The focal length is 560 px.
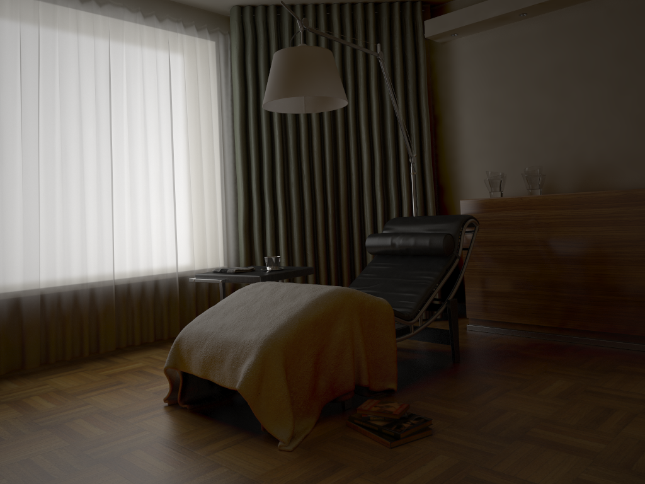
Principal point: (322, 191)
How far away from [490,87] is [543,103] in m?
0.43

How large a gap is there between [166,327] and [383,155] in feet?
6.69

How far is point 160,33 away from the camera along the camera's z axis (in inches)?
157

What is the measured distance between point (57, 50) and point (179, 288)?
176 cm

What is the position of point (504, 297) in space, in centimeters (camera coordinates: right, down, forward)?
(119, 69, 363)

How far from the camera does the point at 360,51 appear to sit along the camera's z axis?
432cm

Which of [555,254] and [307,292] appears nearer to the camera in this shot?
[307,292]

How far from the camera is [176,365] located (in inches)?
95.1

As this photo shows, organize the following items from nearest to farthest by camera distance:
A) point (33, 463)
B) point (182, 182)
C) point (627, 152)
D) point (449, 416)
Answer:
1. point (33, 463)
2. point (449, 416)
3. point (627, 152)
4. point (182, 182)

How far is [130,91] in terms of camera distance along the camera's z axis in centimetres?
373

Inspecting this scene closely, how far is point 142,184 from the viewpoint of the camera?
12.4ft

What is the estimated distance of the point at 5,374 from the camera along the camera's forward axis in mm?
3213

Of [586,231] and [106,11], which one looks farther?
[106,11]

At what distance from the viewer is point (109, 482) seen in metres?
1.80

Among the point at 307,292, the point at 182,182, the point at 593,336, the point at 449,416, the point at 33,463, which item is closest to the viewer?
the point at 33,463

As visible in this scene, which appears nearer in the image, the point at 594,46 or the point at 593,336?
the point at 593,336

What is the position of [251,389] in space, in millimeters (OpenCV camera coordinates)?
(-260, 726, 2043)

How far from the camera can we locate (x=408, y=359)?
3.13 meters

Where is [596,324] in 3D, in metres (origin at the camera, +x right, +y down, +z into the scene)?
(1.59, 0.77, 3.24)

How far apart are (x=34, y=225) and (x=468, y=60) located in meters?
3.23

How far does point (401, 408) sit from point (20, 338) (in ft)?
7.51

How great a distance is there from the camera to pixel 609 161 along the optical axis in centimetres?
360

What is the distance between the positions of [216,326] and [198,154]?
1974 mm
